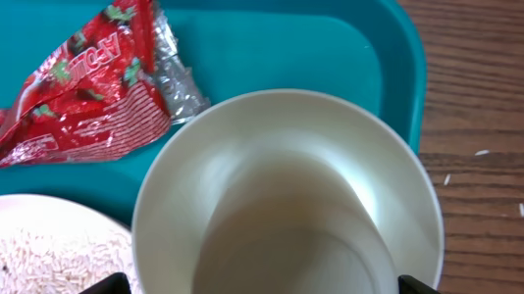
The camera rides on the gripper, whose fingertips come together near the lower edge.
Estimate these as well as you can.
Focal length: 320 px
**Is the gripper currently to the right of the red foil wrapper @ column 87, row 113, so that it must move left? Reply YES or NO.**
YES.

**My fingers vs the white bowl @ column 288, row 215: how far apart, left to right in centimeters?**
0.8 centimetres right.

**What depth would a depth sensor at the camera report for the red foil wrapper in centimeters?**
Approx. 14.3 centimetres.

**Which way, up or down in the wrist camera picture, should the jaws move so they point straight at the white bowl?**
Up.

